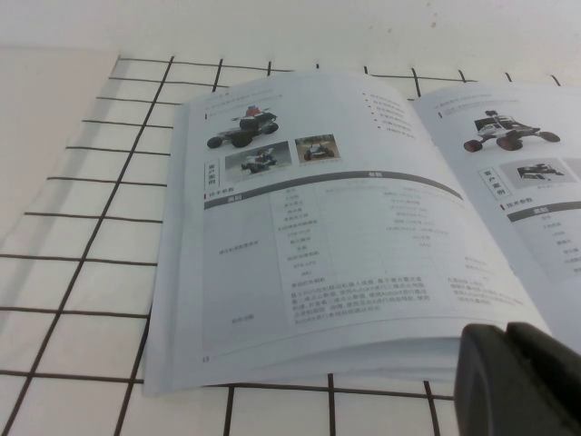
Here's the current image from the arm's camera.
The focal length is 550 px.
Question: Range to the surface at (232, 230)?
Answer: It's roughly 13.2 in from the lens.

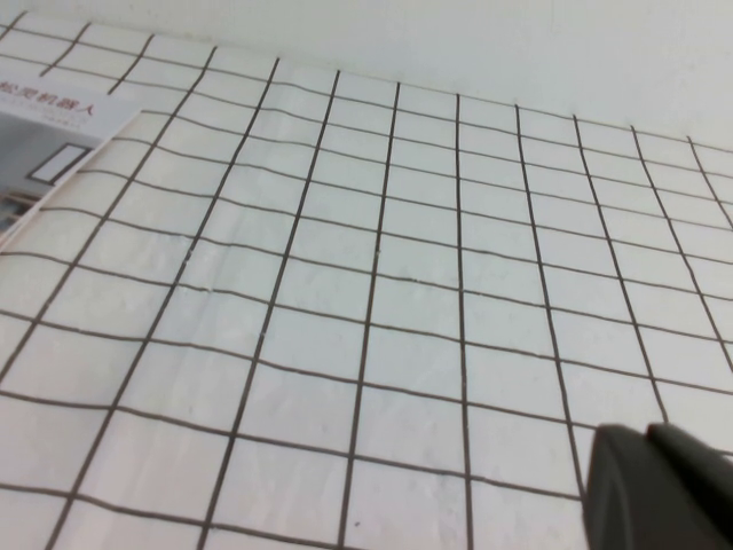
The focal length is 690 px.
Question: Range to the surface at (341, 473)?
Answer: It's roughly 10.9 in from the lens.

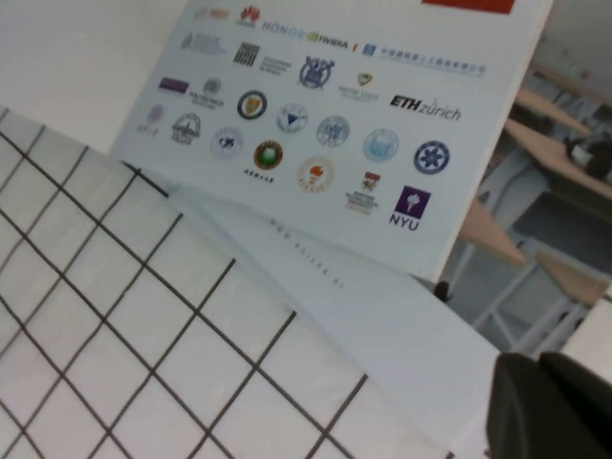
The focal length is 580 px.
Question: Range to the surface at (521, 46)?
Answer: It's roughly 10.9 in from the lens.

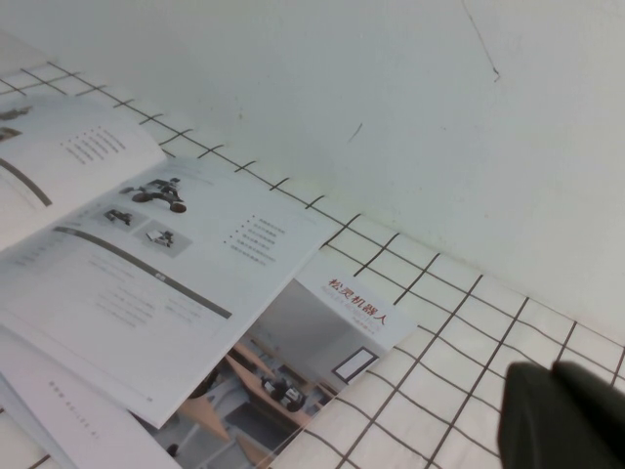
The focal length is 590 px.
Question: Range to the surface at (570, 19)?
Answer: It's roughly 17.9 in from the lens.

